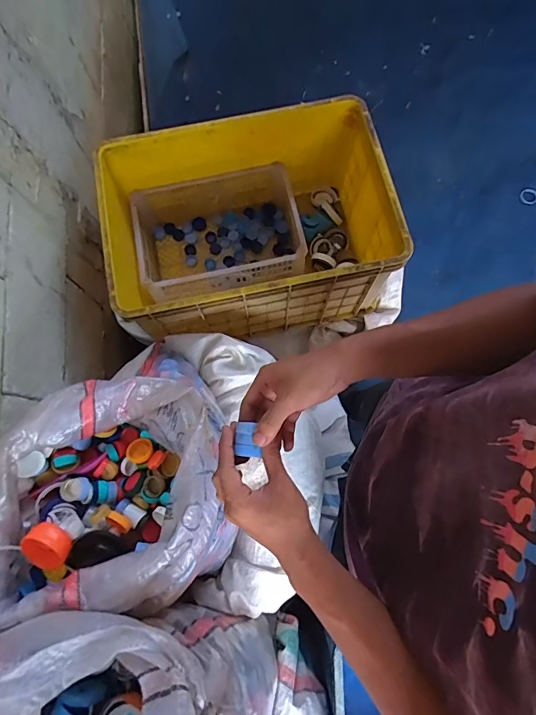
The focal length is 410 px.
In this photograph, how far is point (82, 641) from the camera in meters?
0.48

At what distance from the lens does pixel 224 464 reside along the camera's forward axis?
1.422ft

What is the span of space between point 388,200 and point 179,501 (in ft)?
2.38

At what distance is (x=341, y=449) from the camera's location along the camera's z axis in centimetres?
111.1

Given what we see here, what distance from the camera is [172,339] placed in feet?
2.97

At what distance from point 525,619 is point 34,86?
3.761 feet

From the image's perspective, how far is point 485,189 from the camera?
5.411 ft

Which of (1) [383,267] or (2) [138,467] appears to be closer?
(2) [138,467]

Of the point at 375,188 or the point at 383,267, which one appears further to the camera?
the point at 375,188

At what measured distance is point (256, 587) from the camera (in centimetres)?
81.8

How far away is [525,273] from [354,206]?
36.44 inches

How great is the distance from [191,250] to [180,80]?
3.383ft

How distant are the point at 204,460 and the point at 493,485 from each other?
369 mm

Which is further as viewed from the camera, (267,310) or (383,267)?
(267,310)

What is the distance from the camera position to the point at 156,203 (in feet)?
3.68

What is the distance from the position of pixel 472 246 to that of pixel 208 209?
1011 mm

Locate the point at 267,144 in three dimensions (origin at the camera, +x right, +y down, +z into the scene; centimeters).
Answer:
(-0.1, -52.6, 101.5)

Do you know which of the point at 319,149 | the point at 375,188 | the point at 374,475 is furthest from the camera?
the point at 319,149

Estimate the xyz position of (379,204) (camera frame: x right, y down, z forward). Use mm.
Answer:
(255, -350, 940)

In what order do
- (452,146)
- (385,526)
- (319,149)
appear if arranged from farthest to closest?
1. (452,146)
2. (319,149)
3. (385,526)

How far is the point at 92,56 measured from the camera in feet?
4.07

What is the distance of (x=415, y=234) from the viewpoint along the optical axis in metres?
1.56

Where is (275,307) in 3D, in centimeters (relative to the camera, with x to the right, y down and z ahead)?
(1.8, -11.6, 96.3)
